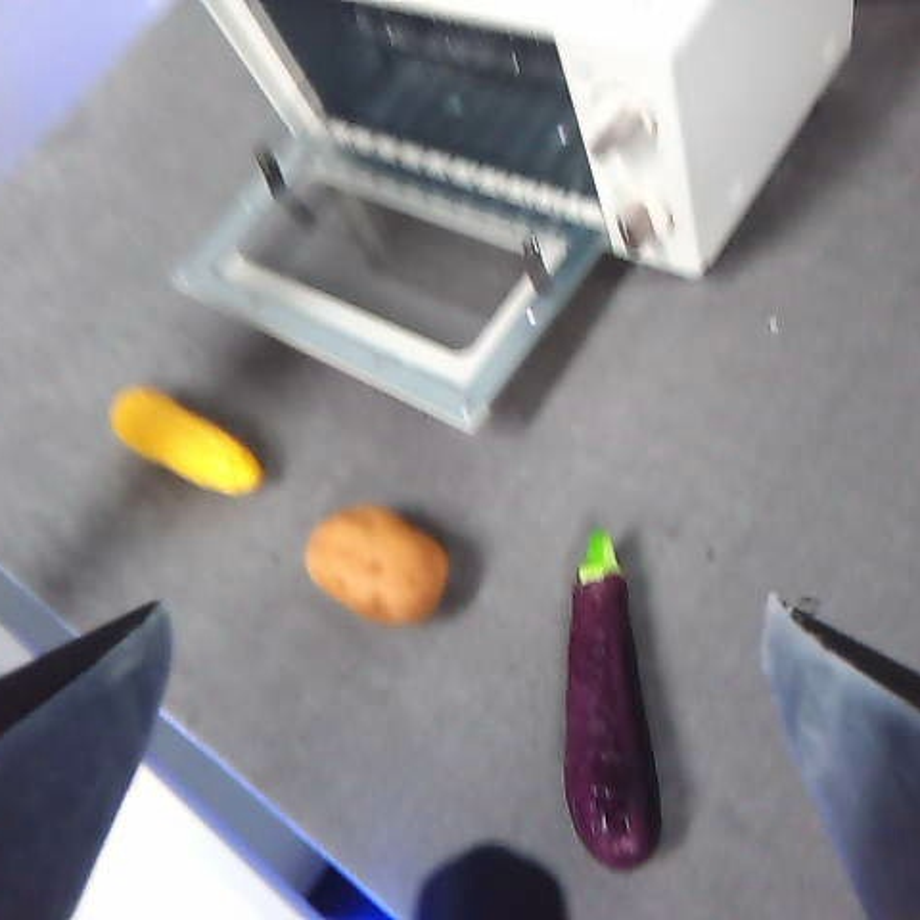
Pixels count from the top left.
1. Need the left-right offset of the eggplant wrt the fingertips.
right 6.6cm
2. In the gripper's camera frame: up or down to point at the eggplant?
down
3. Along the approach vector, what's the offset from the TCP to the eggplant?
24.8cm
